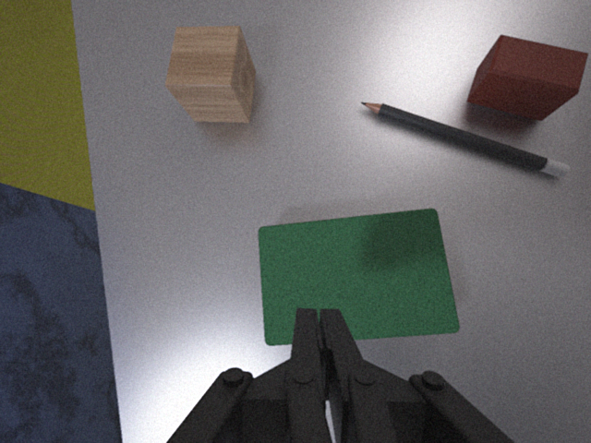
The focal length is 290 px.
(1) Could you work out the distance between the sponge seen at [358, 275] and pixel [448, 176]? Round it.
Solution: ~4 inches
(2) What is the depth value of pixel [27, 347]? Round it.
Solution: Approximately 19 inches.
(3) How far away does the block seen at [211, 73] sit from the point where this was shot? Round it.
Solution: 7 inches or so.
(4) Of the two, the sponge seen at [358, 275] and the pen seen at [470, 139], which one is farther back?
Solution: That would be the pen.
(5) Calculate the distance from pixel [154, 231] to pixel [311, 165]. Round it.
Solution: About 5 inches, straight-line.
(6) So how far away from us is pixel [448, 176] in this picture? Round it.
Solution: I'd say 7 inches.
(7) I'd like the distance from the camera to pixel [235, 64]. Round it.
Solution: Its depth is about 7 inches.
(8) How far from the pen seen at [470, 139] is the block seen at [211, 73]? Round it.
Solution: 6 inches
